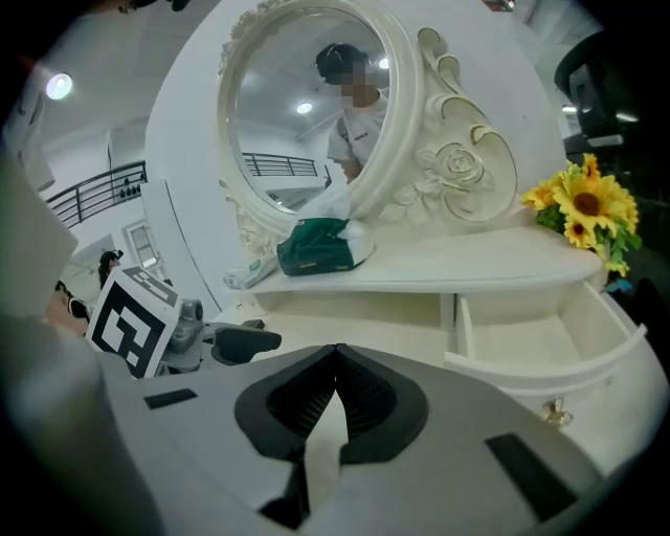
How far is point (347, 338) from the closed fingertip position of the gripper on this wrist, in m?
0.137

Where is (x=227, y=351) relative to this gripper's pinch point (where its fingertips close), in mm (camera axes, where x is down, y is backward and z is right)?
(41, -40, -116)

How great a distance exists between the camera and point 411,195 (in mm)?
213

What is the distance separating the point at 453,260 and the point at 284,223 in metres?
0.327

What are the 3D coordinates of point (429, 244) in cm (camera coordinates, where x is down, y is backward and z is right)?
(-3.5, -21.3, 13.8)

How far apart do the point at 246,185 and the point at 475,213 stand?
51.7 centimetres

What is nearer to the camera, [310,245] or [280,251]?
[310,245]

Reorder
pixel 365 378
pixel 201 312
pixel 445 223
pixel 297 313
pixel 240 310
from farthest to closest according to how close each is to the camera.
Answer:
1. pixel 240 310
2. pixel 297 313
3. pixel 445 223
4. pixel 201 312
5. pixel 365 378

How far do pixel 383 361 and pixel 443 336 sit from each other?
0.142 metres

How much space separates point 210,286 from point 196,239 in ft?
1.556

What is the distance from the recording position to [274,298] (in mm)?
399

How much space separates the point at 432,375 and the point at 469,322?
65 mm

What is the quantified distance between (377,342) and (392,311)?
0.067 meters

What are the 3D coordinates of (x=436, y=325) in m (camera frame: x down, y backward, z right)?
(0.077, -0.187, 0.135)

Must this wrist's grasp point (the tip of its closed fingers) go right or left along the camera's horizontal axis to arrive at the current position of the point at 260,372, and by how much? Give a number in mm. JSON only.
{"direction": "left", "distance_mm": 31}

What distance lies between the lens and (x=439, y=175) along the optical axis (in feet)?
0.579

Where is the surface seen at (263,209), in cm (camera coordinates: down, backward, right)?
(-14.9, -37.2, -18.7)

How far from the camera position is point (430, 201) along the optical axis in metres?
0.203

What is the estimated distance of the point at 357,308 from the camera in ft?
0.960

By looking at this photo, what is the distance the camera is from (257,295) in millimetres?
363

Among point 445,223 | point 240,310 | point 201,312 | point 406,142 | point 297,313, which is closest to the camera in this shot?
point 201,312

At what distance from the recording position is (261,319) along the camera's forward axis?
336 millimetres

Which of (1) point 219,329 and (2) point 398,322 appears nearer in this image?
(1) point 219,329

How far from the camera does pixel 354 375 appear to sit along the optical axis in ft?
0.264

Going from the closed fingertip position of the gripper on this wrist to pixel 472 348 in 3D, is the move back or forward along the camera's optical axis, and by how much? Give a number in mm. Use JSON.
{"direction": "back", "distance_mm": 28}

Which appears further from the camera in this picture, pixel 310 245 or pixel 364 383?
pixel 310 245

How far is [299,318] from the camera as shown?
324mm
